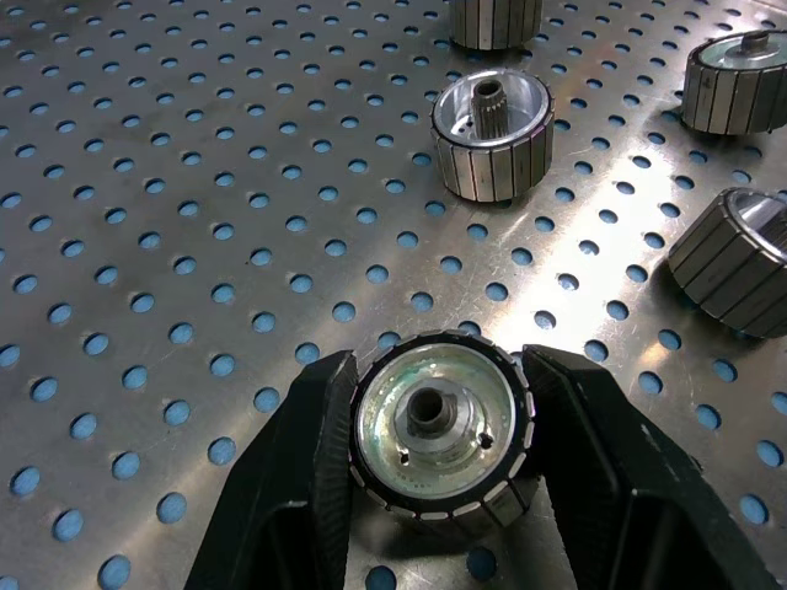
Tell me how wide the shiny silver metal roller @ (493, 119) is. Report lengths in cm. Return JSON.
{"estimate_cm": 3.7}

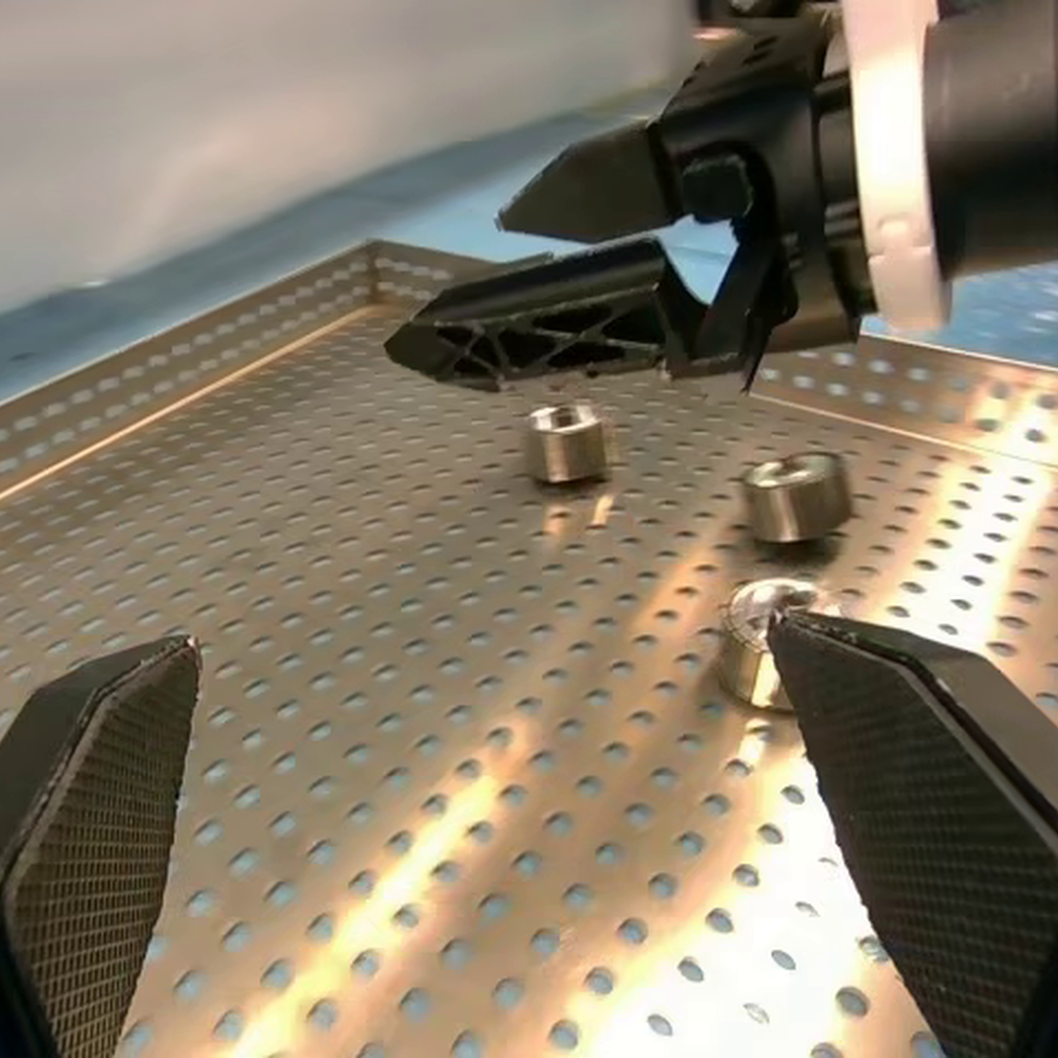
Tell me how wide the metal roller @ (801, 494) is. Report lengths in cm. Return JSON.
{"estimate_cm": 3.7}

